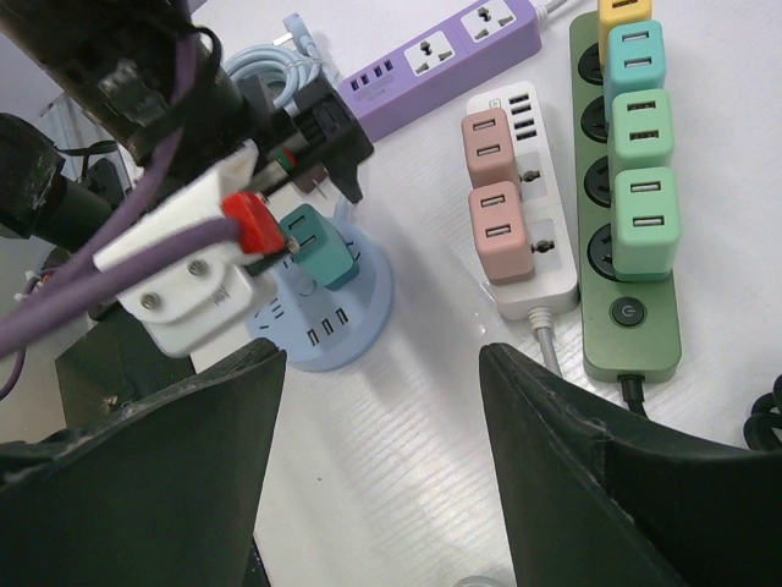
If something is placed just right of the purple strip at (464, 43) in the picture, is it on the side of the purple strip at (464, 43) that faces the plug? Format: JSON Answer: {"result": "no"}
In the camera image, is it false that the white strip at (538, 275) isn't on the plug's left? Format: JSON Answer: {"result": "no"}
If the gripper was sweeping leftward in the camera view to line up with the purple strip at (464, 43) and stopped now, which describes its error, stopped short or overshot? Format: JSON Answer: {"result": "overshot"}
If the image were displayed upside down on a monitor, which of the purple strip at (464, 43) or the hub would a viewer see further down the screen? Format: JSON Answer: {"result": "the purple strip"}
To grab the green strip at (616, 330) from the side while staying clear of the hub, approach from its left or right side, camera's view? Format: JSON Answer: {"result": "right"}
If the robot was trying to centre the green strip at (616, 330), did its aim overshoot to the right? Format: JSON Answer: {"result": "no"}
